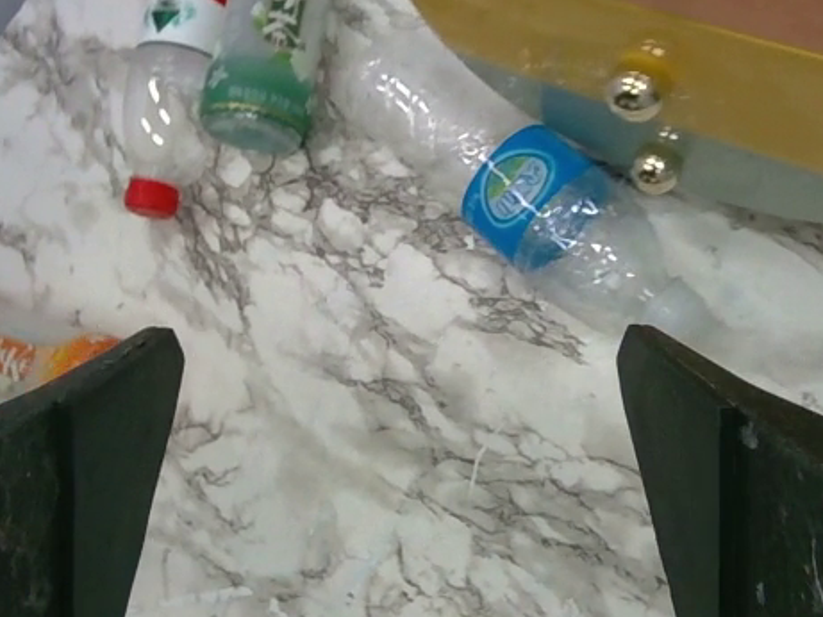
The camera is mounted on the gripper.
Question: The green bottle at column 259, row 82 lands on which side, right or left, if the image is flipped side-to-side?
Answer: right

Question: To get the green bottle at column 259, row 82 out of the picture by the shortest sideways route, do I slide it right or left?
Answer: left

